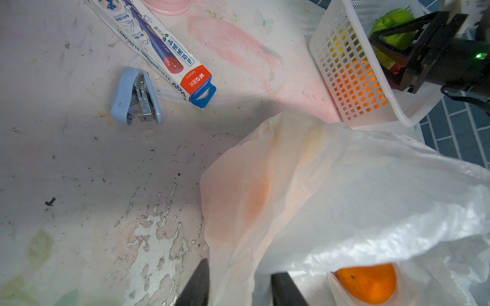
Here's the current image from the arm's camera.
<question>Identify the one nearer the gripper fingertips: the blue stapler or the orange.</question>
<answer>blue stapler</answer>
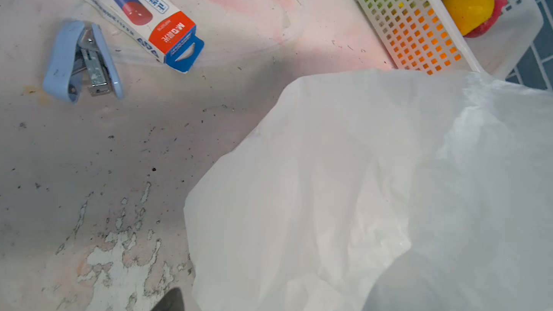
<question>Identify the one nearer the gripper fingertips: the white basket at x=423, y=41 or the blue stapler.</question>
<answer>blue stapler</answer>
